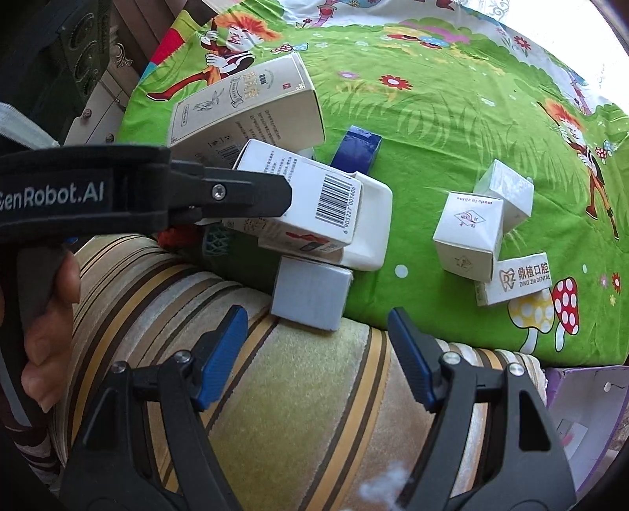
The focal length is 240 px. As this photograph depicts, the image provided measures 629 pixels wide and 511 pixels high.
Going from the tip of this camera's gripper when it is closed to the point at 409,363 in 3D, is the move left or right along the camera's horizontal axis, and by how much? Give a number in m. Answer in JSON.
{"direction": "right", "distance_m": 0.034}

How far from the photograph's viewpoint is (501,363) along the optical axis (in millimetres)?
116

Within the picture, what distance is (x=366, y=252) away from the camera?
0.147 metres

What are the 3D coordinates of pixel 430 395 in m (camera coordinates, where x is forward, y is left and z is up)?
(0.061, -0.036, -0.049)

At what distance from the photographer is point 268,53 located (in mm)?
291

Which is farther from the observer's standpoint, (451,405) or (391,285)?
(391,285)

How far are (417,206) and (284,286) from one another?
0.122 metres

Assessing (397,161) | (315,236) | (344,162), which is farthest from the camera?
(397,161)

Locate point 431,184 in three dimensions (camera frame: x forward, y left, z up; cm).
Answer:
(18.5, -9.5, 5.1)

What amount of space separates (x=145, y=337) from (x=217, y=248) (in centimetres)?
8.5

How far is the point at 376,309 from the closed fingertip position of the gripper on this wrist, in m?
0.051

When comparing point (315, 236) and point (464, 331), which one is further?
point (464, 331)

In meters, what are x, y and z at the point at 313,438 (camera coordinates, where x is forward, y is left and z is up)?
(0.080, 0.002, -0.084)

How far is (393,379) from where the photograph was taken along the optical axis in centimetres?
10.5

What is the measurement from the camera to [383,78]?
0.238m

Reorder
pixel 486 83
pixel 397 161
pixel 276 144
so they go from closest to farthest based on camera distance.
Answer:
pixel 276 144, pixel 397 161, pixel 486 83

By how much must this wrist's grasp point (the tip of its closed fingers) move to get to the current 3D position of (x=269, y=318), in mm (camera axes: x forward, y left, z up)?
(5, 30, -7)

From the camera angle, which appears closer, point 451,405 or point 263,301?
point 451,405

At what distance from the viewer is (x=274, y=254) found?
7.13 inches

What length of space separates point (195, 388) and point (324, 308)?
78 millimetres

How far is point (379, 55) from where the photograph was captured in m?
0.259

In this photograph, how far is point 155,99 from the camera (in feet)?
0.758

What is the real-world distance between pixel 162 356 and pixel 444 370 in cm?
13.3

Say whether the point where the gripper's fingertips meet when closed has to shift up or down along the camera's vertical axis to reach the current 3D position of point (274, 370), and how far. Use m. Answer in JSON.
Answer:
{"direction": "down", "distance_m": 0.025}

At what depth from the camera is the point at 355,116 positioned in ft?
0.712

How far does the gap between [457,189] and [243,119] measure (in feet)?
0.573

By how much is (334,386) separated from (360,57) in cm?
36.6
